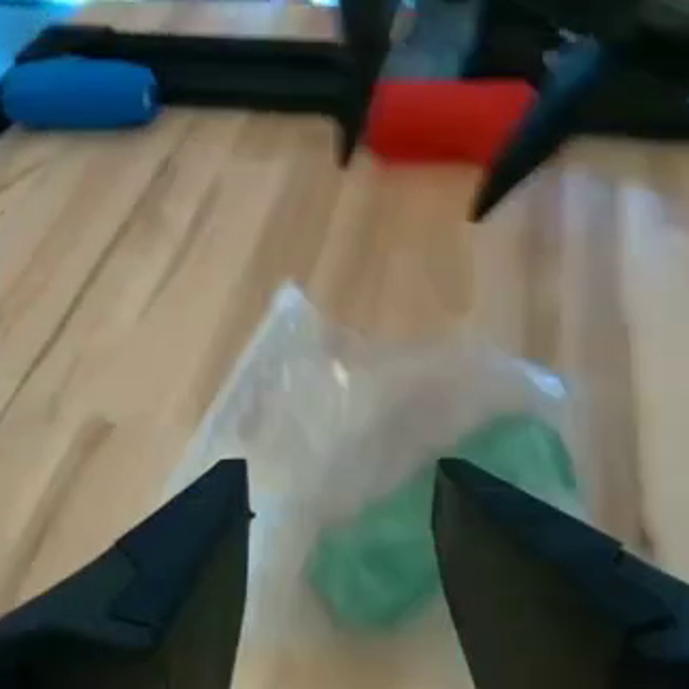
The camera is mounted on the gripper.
Question: If the blue roll near (x=66, y=92) were shoved to the right across the picture, would it head toward the middle or the edge?
Answer: The middle

Question: As a shutter curtain closes across the frame starting from the right, which is hidden last, the red roll near (x=434, y=120) or the blue roll near (x=66, y=92)?
Answer: The blue roll

